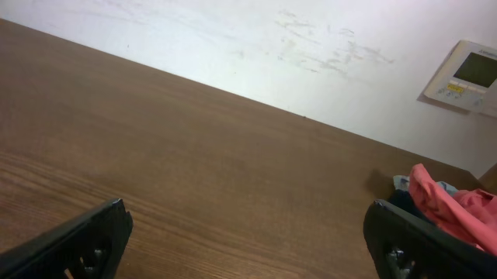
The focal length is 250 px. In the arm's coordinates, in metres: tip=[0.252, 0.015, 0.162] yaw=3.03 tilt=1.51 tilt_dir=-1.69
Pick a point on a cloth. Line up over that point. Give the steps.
Cloth: at (467, 220)
Where the gripper would land: below the image
Gap right in the image ≈ 0.299 m
Gap up in the image ≈ 0.157 m
Image right, in the arm's axes = (cos(yaw), sin(yaw)) = (cos(3.03), sin(3.03)) = (-0.994, 0.111)
Image up, in the arm's axes = (-sin(yaw), cos(yaw)) = (-0.111, -0.994)
Move = gap right × image right + gap up × image up = 0.299 × (-0.994, 0.111) + 0.157 × (-0.111, -0.994) = (-0.315, -0.123) m
Goal = tip + move = (0.252, 0.015) + (-0.315, -0.123) = (-0.063, -0.108) m
Distance to move = √((-0.315)² + (-0.123)²) = 0.338 m
Lined up already (within 0.02 m)? 0.338 ≥ 0.02, so no
